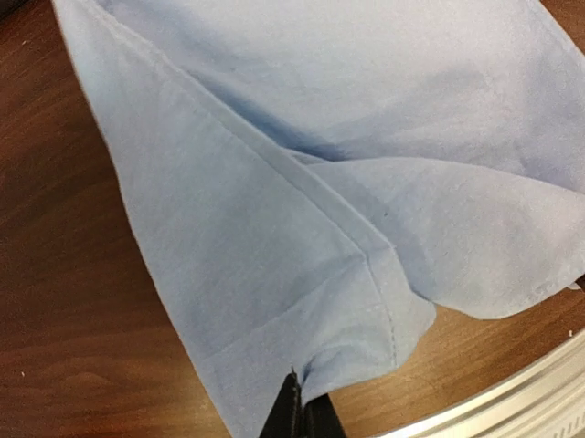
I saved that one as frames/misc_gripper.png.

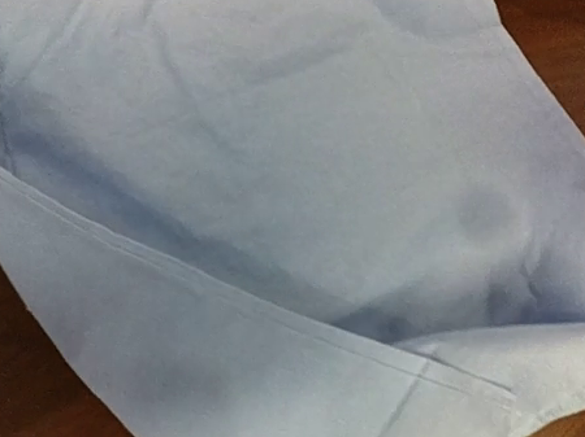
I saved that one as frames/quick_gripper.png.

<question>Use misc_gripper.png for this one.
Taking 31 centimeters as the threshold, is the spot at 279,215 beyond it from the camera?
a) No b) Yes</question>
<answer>a</answer>
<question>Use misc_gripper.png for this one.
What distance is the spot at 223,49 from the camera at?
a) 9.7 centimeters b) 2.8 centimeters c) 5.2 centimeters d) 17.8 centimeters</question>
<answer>d</answer>
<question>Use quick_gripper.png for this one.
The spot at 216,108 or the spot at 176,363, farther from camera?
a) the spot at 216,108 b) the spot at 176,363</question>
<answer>a</answer>
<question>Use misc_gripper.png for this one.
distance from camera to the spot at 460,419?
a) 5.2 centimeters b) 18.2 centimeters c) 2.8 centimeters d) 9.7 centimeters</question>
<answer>b</answer>
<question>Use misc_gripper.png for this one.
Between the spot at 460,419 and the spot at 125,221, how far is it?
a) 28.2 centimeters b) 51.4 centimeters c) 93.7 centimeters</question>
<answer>a</answer>
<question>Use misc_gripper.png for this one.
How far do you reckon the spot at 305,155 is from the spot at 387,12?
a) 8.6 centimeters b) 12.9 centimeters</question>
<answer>b</answer>
